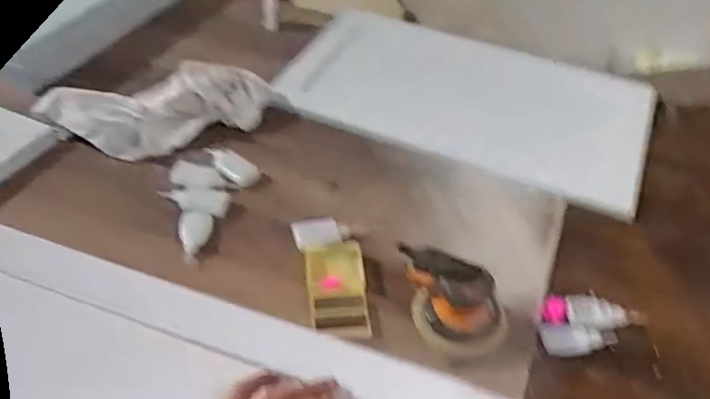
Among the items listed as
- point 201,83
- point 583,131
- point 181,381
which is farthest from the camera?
point 583,131

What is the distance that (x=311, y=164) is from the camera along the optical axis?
0.976m

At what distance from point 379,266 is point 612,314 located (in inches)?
12.36

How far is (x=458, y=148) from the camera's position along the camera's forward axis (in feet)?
4.410

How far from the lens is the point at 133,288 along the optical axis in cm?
60.4

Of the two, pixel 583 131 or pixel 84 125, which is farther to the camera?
pixel 583 131

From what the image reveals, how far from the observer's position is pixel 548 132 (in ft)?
4.376

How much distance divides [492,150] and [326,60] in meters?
0.396

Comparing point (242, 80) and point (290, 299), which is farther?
point (242, 80)

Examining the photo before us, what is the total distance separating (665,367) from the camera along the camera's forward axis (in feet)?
2.715

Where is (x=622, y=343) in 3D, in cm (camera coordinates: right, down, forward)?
(33.9, 18.3, 82.0)

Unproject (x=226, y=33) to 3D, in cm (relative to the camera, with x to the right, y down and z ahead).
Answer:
(-24.2, -31.3, 121.5)

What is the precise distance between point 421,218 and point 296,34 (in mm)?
472

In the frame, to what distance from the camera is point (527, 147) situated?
1.360 metres

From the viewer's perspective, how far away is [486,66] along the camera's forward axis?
123.7 cm

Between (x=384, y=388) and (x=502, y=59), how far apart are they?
0.841 meters

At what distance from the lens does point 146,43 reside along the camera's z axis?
1.084 m

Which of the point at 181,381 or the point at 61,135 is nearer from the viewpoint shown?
the point at 181,381

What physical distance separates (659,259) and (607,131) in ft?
1.341

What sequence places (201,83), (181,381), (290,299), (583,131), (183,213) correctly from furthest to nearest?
(583,131), (201,83), (183,213), (290,299), (181,381)

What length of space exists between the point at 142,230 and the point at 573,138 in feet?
2.910

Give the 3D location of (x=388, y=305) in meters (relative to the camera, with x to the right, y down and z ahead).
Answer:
(0.043, 0.136, 0.830)

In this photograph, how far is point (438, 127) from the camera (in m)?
1.323
